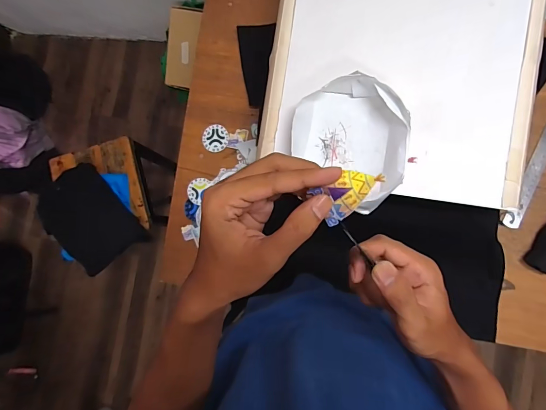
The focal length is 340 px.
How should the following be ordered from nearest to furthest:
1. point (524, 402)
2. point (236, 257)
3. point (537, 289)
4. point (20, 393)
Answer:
1. point (236, 257)
2. point (537, 289)
3. point (524, 402)
4. point (20, 393)

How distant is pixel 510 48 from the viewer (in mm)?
497

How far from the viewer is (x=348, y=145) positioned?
523 millimetres

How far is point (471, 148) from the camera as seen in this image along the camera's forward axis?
50.2 centimetres

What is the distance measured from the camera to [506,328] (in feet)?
2.07

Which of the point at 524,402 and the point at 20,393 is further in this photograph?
the point at 20,393

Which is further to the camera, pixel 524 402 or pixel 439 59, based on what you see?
pixel 524 402

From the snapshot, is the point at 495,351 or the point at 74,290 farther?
the point at 74,290

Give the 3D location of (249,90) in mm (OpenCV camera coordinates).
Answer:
(-50, -242, 709)

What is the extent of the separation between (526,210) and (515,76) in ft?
0.91

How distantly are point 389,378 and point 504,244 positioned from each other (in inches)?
17.25

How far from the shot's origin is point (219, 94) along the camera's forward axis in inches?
28.37

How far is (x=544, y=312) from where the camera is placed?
623 millimetres

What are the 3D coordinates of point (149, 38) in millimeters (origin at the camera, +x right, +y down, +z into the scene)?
(-620, -840, 1690)

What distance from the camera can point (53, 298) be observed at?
5.214ft

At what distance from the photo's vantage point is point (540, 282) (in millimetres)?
624

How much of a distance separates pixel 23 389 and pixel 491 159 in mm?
2050

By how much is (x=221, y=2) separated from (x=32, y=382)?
1826 mm

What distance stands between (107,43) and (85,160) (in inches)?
37.20

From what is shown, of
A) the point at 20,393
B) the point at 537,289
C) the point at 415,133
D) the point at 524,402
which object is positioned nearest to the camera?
the point at 415,133

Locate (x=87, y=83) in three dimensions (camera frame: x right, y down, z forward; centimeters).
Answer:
(-93.1, -60.9, 168.6)

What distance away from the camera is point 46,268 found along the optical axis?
5.257ft

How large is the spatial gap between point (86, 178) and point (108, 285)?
2.452ft
